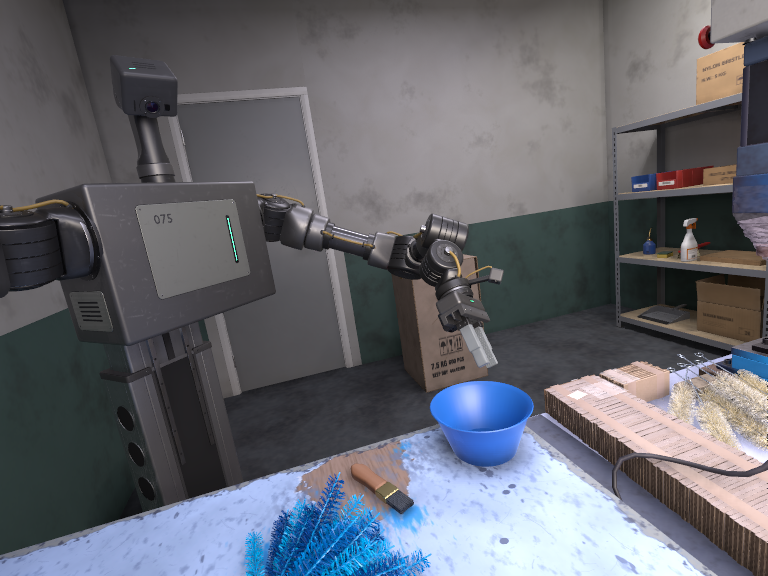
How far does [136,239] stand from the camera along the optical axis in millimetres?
671

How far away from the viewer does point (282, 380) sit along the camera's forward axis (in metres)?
2.959

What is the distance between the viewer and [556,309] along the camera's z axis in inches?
139.24

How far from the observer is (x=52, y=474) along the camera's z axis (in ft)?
4.482

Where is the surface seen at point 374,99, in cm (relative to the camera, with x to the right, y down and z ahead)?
(-6.8, -134.9, 281.4)

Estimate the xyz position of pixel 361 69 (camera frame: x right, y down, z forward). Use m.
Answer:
(-0.158, -1.533, 2.758)

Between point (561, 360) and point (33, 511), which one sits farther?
point (561, 360)

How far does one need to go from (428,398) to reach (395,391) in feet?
0.822

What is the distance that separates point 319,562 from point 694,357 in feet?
9.442

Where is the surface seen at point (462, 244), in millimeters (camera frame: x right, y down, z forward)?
(159, -88, 798)

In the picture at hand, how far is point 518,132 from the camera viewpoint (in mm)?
3167

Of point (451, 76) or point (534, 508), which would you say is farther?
point (451, 76)

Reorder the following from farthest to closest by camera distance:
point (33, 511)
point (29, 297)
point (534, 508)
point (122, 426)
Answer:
1. point (29, 297)
2. point (33, 511)
3. point (122, 426)
4. point (534, 508)

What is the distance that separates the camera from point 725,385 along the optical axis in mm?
661

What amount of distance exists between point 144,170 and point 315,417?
6.285ft

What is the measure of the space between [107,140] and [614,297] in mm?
4146

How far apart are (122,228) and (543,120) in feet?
10.973

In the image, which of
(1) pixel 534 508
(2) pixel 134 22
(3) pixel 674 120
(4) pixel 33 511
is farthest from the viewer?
(3) pixel 674 120

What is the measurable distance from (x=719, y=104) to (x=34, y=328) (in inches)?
133.44

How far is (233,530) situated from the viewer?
53.3 cm

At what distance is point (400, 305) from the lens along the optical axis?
8.781 ft

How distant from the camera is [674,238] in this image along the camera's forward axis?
2.996 m

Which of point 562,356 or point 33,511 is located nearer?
point 33,511
